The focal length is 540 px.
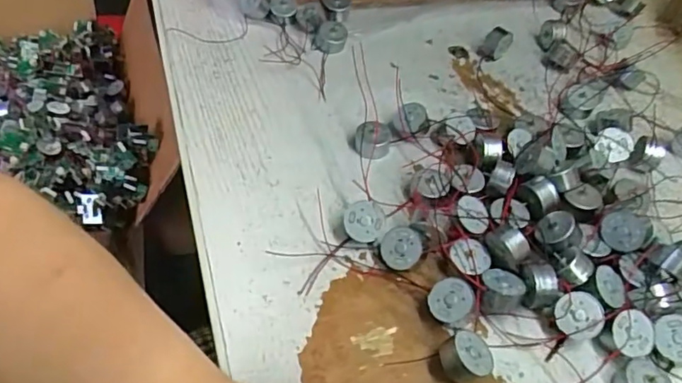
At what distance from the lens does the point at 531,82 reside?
16.91 inches

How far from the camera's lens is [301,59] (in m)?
0.422

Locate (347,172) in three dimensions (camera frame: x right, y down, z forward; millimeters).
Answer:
(4, -12, 355)

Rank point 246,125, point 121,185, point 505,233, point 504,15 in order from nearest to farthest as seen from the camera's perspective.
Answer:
point 505,233 → point 246,125 → point 504,15 → point 121,185

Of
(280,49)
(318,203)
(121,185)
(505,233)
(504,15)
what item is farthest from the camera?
(121,185)

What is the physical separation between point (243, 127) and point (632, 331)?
26.4cm

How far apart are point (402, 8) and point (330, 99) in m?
0.139

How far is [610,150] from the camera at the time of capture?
1.196 feet

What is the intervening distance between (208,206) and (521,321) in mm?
191

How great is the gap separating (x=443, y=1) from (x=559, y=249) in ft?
0.910

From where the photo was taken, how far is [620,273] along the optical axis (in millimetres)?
301

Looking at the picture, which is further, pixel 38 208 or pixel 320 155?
pixel 320 155

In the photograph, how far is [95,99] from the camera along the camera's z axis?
65.9 cm

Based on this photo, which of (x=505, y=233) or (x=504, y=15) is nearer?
(x=505, y=233)

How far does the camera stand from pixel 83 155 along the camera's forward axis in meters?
0.569

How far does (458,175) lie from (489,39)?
6.40 inches

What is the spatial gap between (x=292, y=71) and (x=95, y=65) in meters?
0.428

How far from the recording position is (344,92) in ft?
1.319

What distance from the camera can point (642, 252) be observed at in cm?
30.4

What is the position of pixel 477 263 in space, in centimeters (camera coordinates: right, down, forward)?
(7.6, 4.0, 30.0)

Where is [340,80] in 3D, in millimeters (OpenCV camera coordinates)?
(0, -84, 413)

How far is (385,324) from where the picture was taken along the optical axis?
0.287 meters

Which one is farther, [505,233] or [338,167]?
[338,167]
